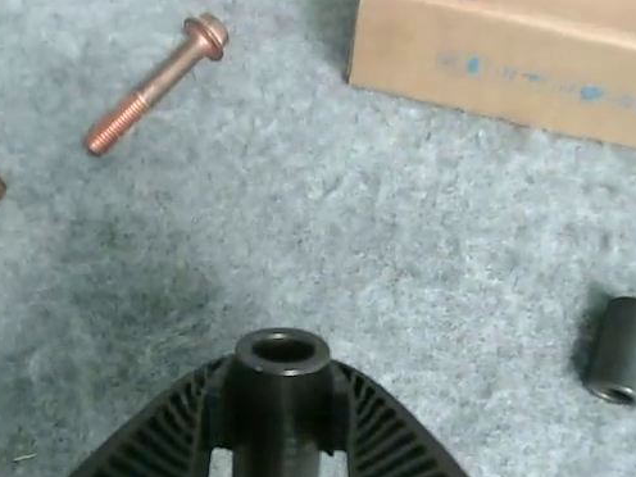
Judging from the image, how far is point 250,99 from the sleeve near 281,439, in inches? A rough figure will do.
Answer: 7 inches.
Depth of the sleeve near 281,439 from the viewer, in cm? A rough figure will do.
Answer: 11 centimeters.
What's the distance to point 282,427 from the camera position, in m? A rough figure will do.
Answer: 0.11 meters.
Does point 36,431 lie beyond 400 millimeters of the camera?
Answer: Nope.
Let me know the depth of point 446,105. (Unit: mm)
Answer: 245 millimeters.
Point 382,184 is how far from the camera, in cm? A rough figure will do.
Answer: 23 centimeters.
